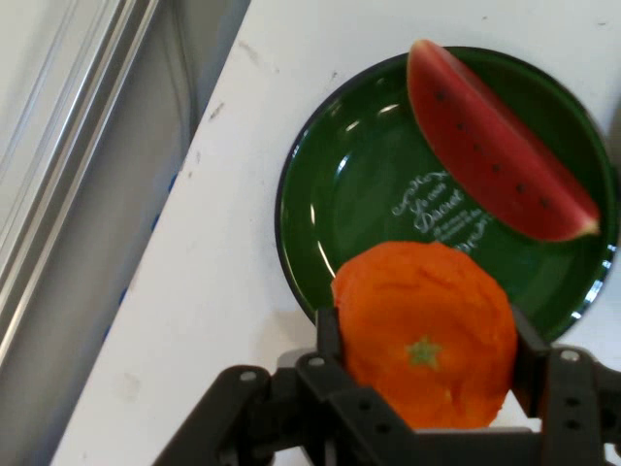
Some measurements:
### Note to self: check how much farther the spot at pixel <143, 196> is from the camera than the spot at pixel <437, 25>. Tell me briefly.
Estimated 35.8 cm.

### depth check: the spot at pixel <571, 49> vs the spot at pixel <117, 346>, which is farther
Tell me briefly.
The spot at pixel <117, 346> lies farther out.

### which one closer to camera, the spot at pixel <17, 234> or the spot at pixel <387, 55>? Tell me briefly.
Should be the spot at pixel <387, 55>.

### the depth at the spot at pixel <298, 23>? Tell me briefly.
Somewhere near 46.9 cm.

